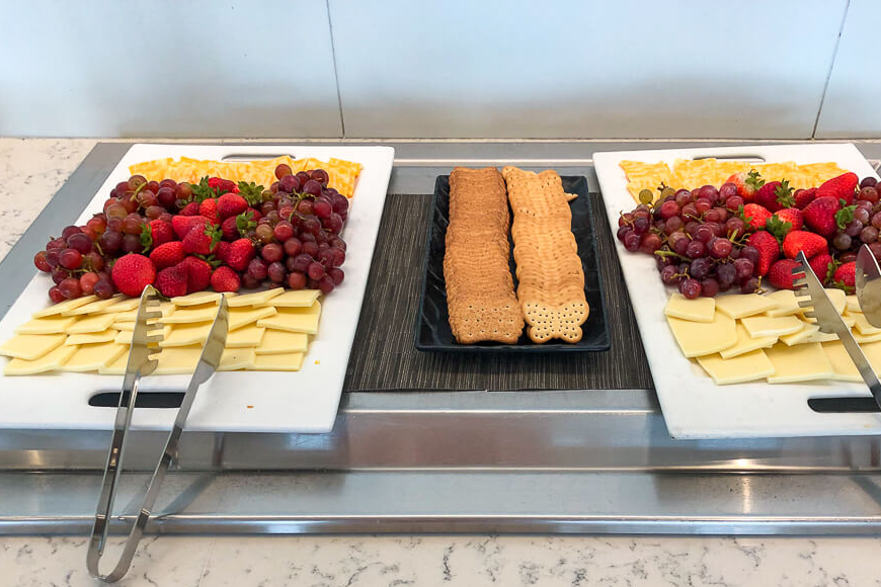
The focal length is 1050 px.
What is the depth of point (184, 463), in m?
0.836
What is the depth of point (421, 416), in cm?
83.1
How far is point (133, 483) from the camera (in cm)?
83.2
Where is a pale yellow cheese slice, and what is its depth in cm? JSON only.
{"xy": [737, 367], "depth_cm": 83.3}
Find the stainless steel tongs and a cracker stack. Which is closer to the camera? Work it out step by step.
Stainless steel tongs: pixel (125, 415), depth ≈ 79.5 cm
Cracker stack: pixel (479, 260), depth ≈ 95.3 cm
Comparison: 79.5 < 95.3
Closer: stainless steel tongs
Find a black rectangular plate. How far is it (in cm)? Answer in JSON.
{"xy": [437, 287], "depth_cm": 94.6}
